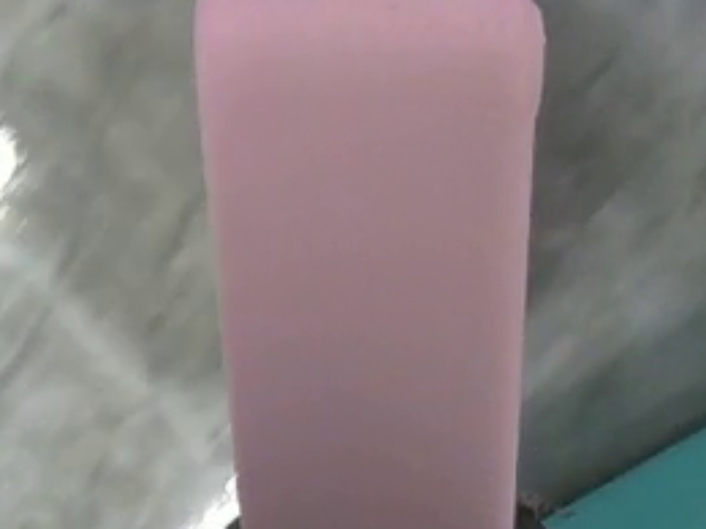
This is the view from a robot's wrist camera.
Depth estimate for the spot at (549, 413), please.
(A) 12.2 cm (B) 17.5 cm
B
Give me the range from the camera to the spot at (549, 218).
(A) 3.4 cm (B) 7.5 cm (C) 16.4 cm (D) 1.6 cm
C
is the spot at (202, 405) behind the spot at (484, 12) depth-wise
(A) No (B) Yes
B
